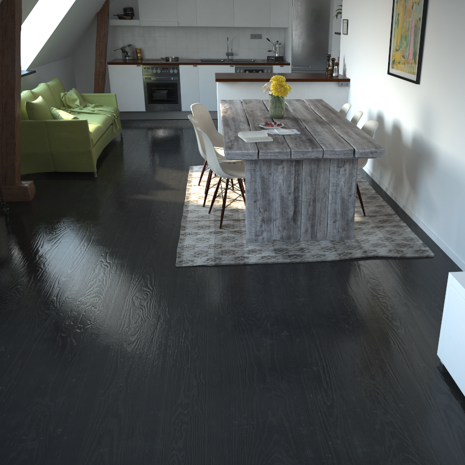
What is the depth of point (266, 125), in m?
4.383
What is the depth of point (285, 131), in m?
4.232
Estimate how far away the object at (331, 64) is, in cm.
699.9
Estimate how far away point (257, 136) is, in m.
3.992
